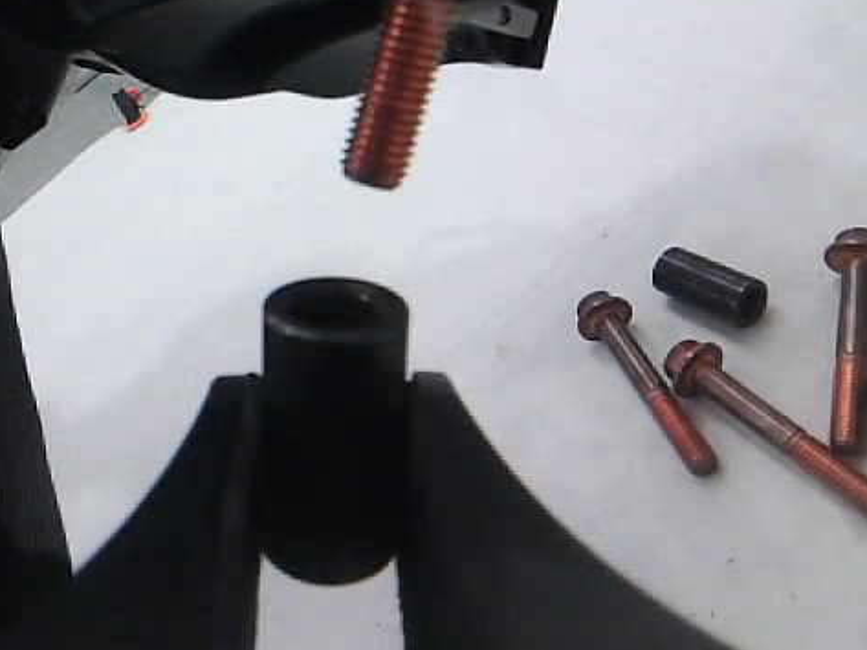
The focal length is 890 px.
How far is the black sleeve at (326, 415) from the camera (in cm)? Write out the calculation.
Real size ≈ 3.7 cm
Edges: (321, 585), (331, 279)
Size in pixels = √((331 − 321)² + (585 − 279)²) = 306 px
Depth = focal length × real size / size in pixels = 890 × 3.7 / 306 = 10.8 cm
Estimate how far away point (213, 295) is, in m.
0.479
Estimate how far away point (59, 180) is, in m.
0.684
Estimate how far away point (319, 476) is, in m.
0.105
